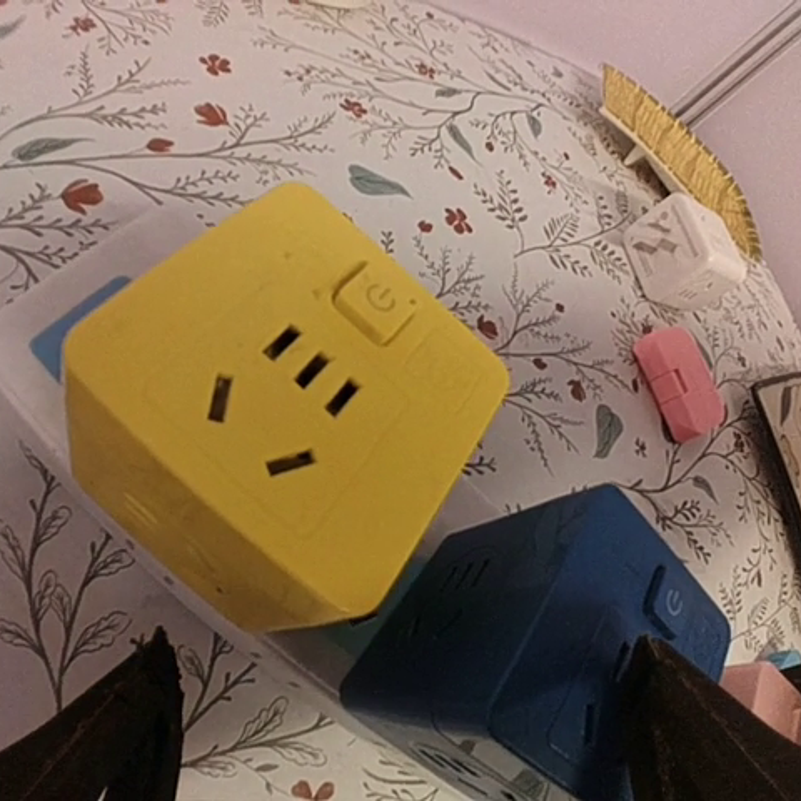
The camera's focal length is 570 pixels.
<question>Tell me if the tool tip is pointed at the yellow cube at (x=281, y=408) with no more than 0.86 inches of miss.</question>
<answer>No</answer>
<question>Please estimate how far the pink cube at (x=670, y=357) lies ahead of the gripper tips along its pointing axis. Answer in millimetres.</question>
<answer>~211 millimetres</answer>
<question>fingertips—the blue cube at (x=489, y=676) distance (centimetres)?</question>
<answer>~1.8 centimetres</answer>
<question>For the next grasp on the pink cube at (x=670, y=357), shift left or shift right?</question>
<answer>Right</answer>
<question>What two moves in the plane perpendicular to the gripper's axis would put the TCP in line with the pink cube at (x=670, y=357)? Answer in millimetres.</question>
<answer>Right 149 millimetres, down 21 millimetres</answer>
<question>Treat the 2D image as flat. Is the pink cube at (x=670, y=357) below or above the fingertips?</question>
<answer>Above</answer>
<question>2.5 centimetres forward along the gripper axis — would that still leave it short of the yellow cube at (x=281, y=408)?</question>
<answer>No</answer>
